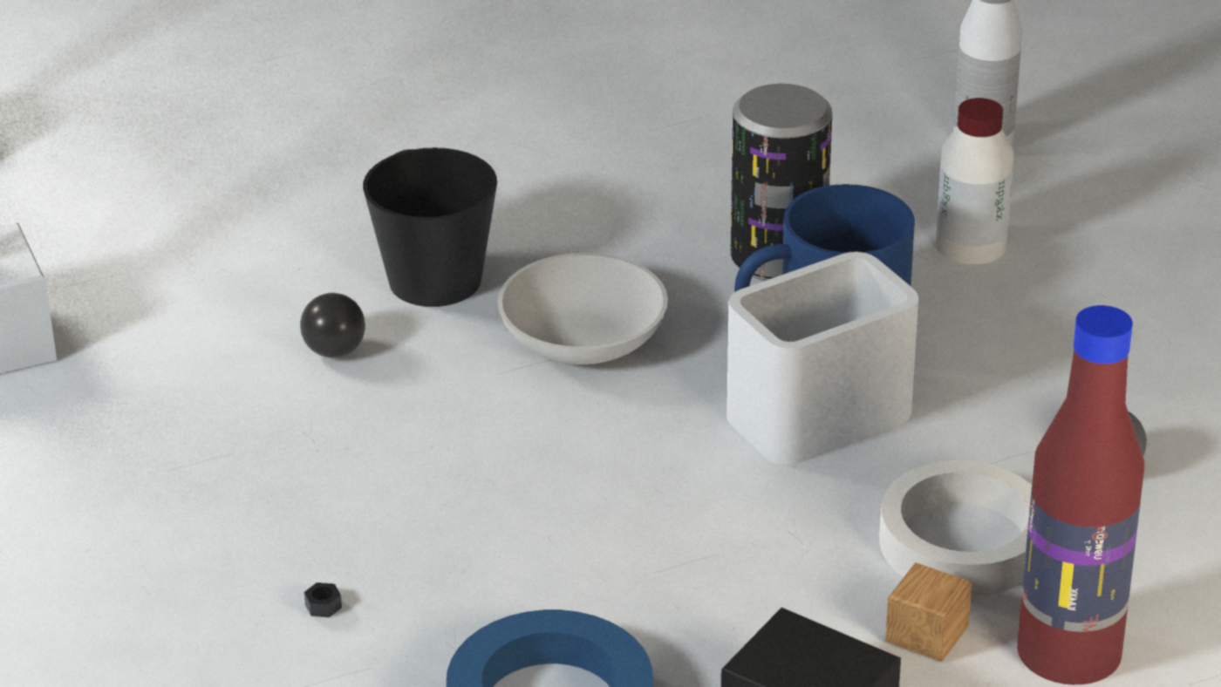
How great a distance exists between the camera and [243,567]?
1.785 m

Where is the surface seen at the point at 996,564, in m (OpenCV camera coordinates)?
(0.226, 0.129, 1.746)

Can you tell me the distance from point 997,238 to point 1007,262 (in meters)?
0.020

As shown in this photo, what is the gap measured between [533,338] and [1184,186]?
51.0cm

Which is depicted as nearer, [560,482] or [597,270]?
[560,482]

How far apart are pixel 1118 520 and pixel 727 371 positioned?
0.334m

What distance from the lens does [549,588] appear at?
5.798 ft

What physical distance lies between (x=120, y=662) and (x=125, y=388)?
0.268 metres

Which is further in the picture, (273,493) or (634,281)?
(634,281)

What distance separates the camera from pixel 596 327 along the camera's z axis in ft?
6.489

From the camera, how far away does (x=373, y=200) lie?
199.8 cm

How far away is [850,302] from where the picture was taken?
1909mm

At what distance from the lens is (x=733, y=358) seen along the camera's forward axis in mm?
1864

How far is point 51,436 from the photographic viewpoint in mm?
1893

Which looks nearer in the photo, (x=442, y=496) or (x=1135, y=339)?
(x=442, y=496)

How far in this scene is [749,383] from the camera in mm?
1855

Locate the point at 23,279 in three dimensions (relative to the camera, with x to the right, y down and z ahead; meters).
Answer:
(-0.376, -0.041, 1.916)

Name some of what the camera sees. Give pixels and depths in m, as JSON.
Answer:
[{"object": "can", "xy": [774, 164], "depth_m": 1.967}, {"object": "bottle", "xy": [1083, 513], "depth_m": 1.622}]
